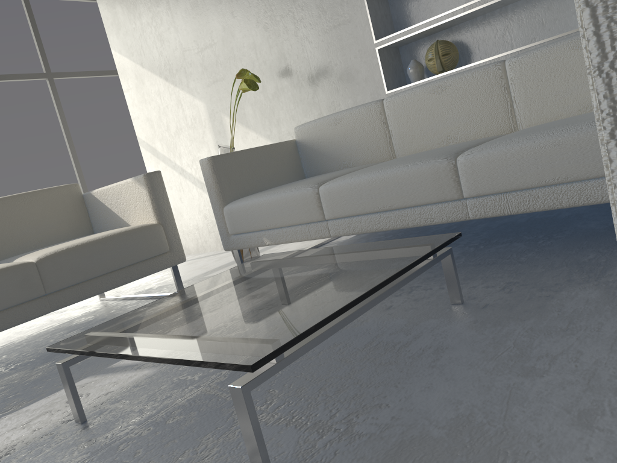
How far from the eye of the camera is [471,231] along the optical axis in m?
2.27

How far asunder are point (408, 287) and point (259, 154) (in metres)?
1.22

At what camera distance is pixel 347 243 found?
2773mm

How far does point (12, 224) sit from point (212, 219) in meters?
1.47

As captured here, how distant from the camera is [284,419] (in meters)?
1.02

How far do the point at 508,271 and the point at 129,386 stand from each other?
1.12 m

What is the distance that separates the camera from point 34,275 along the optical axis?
198 cm

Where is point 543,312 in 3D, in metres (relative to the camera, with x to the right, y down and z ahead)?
(0.53, 0.18, 1.21)

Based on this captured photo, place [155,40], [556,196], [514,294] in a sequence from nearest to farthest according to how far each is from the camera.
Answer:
[514,294] → [556,196] → [155,40]

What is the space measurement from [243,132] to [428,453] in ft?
9.26

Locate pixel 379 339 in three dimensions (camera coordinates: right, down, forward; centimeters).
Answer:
(17, 26, 131)

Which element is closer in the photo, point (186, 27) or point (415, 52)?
point (415, 52)

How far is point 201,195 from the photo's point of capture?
3.80m

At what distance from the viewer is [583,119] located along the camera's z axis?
1520mm

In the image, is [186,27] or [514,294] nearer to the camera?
[514,294]

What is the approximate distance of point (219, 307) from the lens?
123 centimetres

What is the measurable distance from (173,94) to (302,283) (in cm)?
283

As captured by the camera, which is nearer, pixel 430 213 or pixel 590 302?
pixel 590 302

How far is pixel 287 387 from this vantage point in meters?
1.16

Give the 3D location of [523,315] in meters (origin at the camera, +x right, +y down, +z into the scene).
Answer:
(0.49, 0.19, 1.22)

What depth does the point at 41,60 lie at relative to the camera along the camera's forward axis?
4651mm

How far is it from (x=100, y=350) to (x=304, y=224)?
1.15m

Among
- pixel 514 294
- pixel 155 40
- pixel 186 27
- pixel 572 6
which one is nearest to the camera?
pixel 514 294
